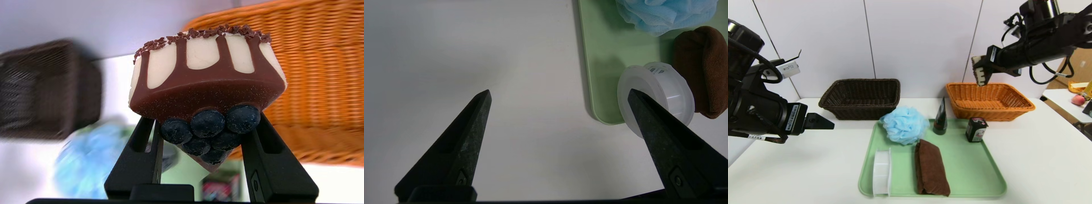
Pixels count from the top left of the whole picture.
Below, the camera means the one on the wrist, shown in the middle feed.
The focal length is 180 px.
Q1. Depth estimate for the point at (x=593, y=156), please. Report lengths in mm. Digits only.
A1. 316

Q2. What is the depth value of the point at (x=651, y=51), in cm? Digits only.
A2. 31.6

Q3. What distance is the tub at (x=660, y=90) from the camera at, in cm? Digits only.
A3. 21.4

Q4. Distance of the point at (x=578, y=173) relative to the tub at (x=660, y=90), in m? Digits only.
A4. 0.186

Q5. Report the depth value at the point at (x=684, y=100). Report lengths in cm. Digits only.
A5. 21.7

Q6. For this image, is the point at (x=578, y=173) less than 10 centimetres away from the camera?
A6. No

